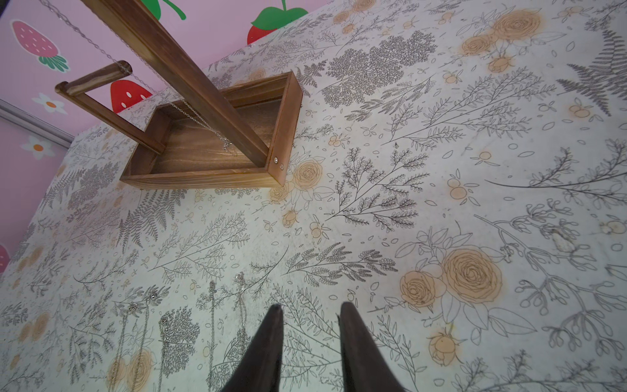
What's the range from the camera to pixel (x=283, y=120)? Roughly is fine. 0.27 metres
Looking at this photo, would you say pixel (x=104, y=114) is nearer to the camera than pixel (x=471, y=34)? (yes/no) No
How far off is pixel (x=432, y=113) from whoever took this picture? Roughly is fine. 0.24 metres
